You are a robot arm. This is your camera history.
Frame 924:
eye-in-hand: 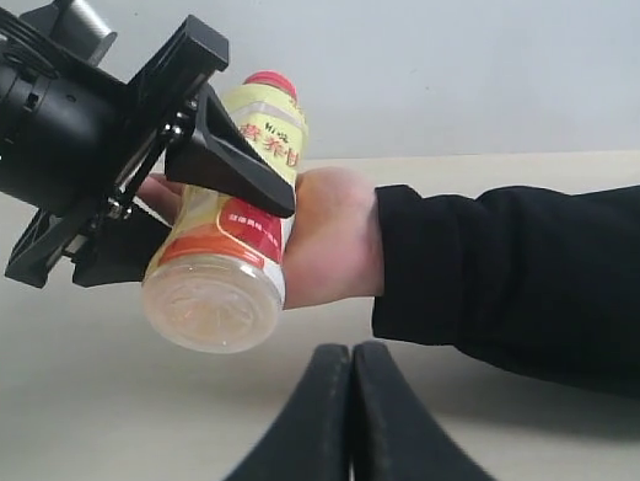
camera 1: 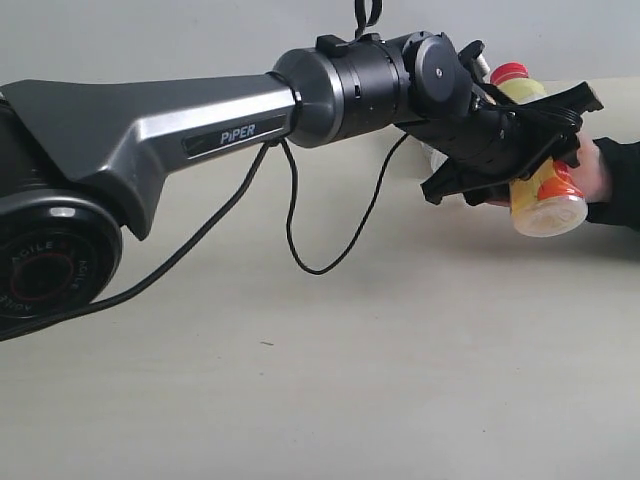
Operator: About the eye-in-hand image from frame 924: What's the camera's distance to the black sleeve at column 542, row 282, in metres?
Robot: about 0.312 meters
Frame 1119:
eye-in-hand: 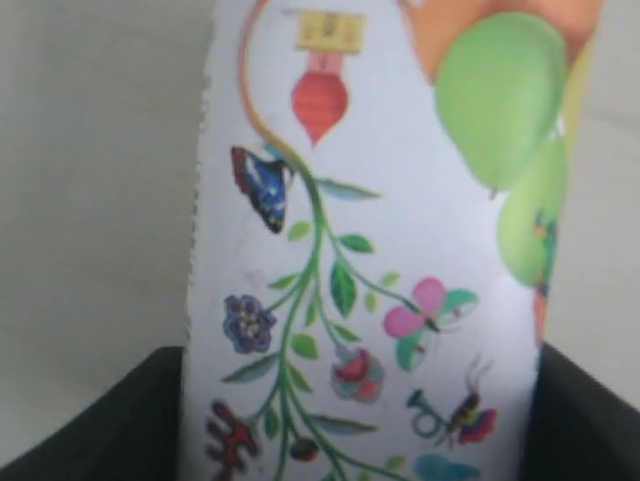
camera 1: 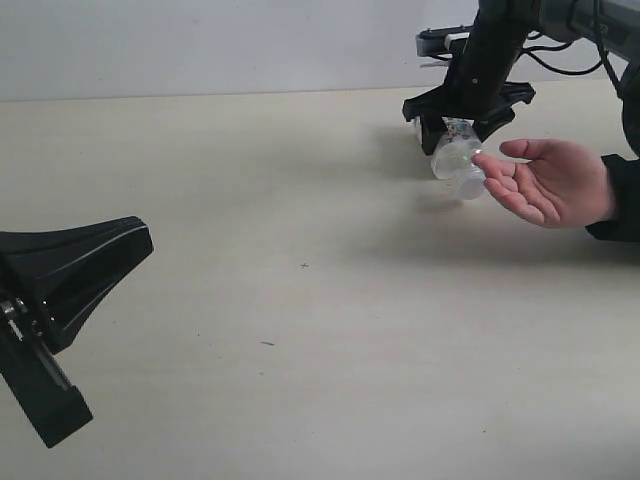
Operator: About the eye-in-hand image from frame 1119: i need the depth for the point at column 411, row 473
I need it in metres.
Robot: about 0.092 meters
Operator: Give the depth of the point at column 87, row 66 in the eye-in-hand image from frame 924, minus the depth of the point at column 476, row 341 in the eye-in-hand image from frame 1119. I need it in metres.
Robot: 0.168 meters
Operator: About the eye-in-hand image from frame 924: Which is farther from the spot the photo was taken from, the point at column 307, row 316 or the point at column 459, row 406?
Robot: the point at column 307, row 316
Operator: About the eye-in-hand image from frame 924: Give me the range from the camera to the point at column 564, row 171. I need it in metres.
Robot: about 0.652 meters
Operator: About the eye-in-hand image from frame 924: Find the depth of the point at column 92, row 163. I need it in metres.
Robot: about 0.257 meters
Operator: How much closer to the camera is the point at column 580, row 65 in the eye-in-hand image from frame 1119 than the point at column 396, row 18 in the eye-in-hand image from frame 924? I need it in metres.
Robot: 0.525 meters
